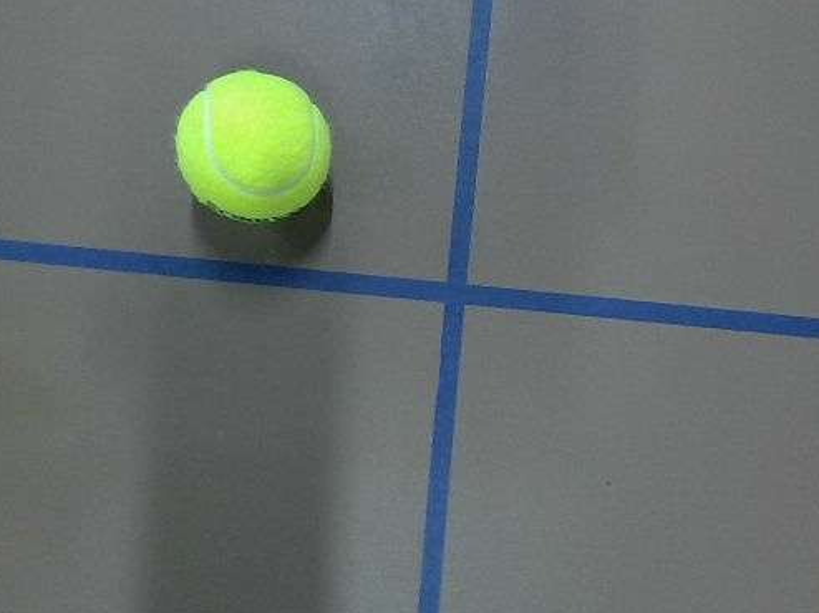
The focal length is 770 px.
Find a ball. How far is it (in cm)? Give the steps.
Pixel: (252, 139)
Opposite edges: (176, 145), (330, 145)
Size in the image = 330 - 176 = 154 px
Real size ≈ 6.6 cm
Distance from the camera = focal length * real size / size in the image = 770 * 6.6 / 154 = 33.0 cm
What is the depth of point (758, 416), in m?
0.377
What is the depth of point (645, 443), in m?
0.375
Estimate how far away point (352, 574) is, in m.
0.367
